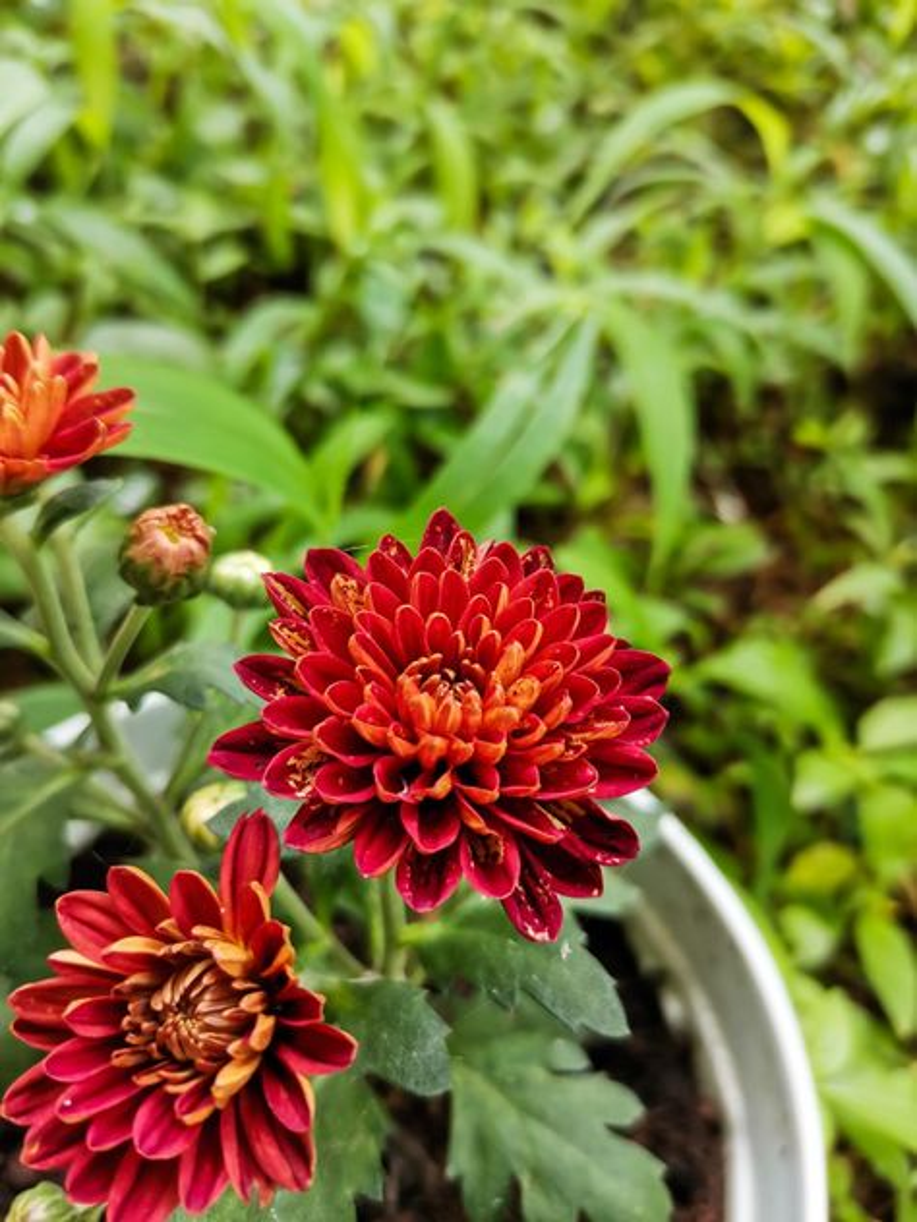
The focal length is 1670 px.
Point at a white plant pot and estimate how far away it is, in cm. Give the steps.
Pixel: (693, 998)
Endpoints: (153, 697), (815, 1097)
Apparent size = √((815 - 153)² + (1097 - 697)²) = 773 px
Real size ≈ 14.9 cm
Depth = focal length · real size / apparent size = 1670 · 14.9 / 773 = 32.2 cm
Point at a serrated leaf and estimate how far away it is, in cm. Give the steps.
Pixel: (527, 969)
Endpoints: (409, 927), (623, 1012)
Apparent size = √((623 - 409)² + (1012 - 927)²) = 230 px
Real size ≈ 3.4 cm
Depth = focal length · real size / apparent size = 1670 · 3.4 / 230 = 24.7 cm
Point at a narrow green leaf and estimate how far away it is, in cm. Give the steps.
Pixel: (658, 418)
Endpoints: (635, 312), (664, 565)
Apparent size = √((664 - 635)² + (565 - 312)²) = 255 px
Real size ≈ 6.3 cm
Depth = focal length · real size / apparent size = 1670 · 6.3 / 255 = 41.3 cm
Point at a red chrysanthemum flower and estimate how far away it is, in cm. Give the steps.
Pixel: (451, 720)
Endpoints: (273, 635), (633, 832)
Apparent size = √((633 - 273)² + (832 - 635)²) = 410 px
Real size ≈ 5.3 cm
Depth = focal length · real size / apparent size = 1670 · 5.3 / 410 = 21.6 cm
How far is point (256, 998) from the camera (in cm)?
21.2
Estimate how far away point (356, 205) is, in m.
0.447
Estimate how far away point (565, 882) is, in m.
0.217
